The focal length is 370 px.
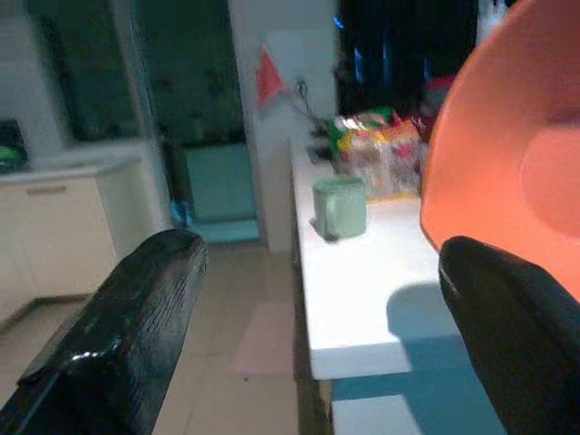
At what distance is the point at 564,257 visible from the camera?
0.734ft

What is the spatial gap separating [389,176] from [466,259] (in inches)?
24.42

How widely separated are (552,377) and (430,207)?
18.6 centimetres

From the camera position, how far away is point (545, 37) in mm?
217

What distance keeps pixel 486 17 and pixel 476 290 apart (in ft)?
3.04

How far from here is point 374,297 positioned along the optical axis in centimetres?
37.5

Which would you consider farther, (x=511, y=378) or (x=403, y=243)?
(x=403, y=243)

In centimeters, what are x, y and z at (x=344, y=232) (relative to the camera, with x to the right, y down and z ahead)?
(7.3, 2.1, 52.7)

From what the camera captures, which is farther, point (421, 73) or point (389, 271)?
point (421, 73)

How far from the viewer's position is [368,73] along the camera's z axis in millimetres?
803

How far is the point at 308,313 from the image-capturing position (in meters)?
0.37

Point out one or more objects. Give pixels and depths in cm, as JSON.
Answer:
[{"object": "green mug", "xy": [342, 207], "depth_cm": 51.1}]

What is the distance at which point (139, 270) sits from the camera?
0.240ft

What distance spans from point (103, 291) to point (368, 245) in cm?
46.7

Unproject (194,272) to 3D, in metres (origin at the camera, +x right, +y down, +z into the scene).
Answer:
(-0.025, 0.014, 0.092)

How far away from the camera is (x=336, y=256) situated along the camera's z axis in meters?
0.49

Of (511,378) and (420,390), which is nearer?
(511,378)

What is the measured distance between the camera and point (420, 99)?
81.0 cm
